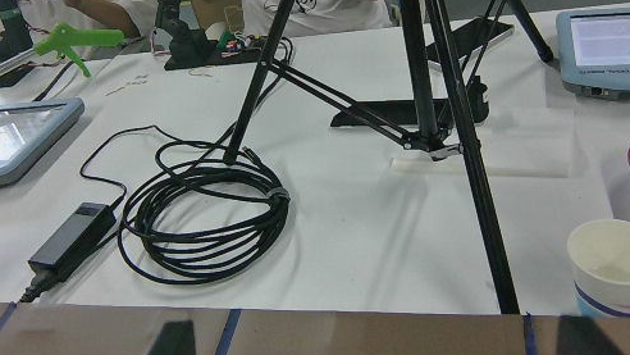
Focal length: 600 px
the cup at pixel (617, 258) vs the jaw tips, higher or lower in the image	higher
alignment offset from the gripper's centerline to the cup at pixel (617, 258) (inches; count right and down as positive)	+9, +4
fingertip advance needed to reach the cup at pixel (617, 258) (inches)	12
